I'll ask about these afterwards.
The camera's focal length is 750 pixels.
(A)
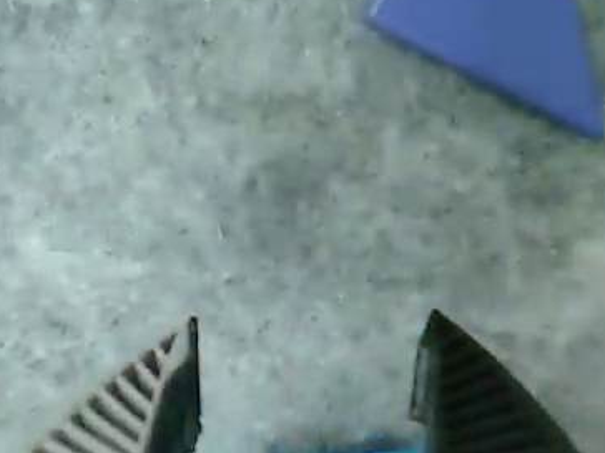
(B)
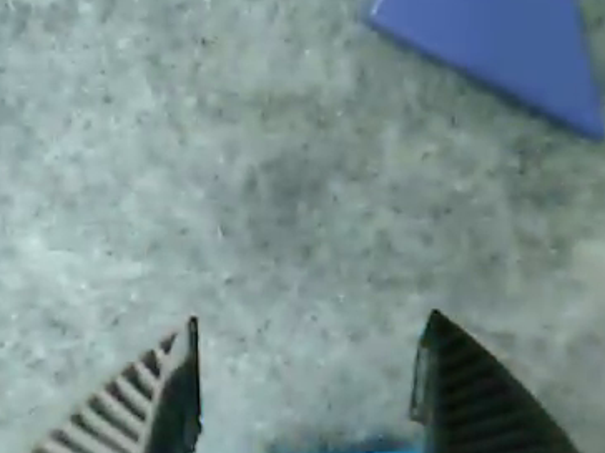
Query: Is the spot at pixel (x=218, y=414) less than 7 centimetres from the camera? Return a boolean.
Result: false
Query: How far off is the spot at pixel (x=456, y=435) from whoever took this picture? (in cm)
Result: 10.2
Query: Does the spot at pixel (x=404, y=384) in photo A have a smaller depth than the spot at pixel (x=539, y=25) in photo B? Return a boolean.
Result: false
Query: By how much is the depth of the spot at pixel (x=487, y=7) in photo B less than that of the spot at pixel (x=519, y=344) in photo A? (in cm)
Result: 2.1
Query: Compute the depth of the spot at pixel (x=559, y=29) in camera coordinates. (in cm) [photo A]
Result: 12.9
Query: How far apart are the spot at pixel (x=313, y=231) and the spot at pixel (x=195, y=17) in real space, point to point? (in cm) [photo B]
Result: 4.5
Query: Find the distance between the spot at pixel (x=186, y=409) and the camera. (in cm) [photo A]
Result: 11.3
